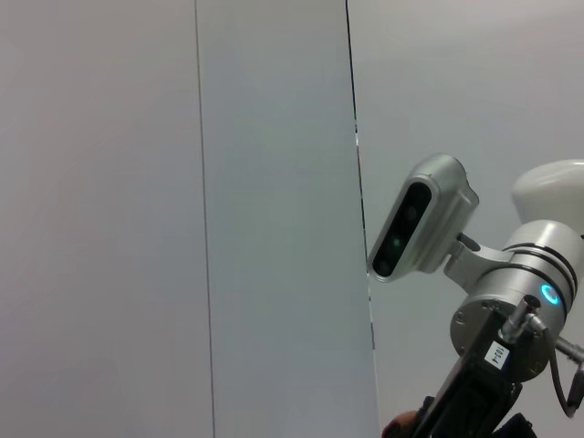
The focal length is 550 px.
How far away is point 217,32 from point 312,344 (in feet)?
1.38

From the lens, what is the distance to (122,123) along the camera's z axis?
53.2cm

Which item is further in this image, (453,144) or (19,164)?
(453,144)

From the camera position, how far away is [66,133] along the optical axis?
0.48 metres

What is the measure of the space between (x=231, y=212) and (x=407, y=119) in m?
0.39

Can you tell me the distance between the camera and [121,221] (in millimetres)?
518

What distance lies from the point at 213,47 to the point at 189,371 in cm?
36.9

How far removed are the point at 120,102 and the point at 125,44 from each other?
6.1cm

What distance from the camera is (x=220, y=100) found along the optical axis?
656 millimetres

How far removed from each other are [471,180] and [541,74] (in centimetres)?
17.7

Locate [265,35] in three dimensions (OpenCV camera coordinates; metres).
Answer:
(-0.027, -0.252, 0.753)

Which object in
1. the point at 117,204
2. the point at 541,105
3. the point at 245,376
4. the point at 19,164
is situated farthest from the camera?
the point at 541,105

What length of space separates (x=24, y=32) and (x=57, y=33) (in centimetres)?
3.2

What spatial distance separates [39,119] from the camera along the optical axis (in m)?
0.46

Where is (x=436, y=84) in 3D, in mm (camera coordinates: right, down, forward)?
(236, -215, 876)

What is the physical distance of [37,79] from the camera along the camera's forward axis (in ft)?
1.53

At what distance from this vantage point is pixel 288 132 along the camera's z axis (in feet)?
2.52

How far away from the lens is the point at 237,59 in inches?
27.34

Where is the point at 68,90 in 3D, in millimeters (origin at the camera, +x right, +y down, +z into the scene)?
(-189, -114, 488)

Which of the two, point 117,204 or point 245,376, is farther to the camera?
point 245,376

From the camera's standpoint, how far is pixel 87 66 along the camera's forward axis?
507 millimetres

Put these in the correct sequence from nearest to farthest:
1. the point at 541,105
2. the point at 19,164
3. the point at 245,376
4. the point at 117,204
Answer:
the point at 19,164 < the point at 117,204 < the point at 245,376 < the point at 541,105

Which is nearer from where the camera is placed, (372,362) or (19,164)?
(19,164)
